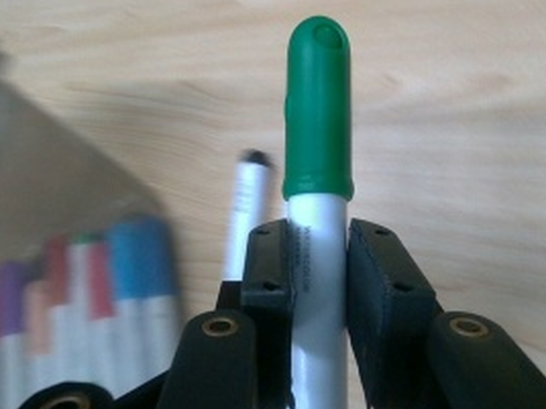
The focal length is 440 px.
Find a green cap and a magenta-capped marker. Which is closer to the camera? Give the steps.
Green cap: pixel (318, 53), depth ≈ 10.4 cm
Magenta-capped marker: pixel (13, 271), depth ≈ 27.0 cm
Depths: 10.4 < 27.0
Answer: green cap
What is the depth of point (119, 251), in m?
0.238
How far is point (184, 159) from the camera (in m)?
0.264
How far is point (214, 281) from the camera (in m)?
0.231
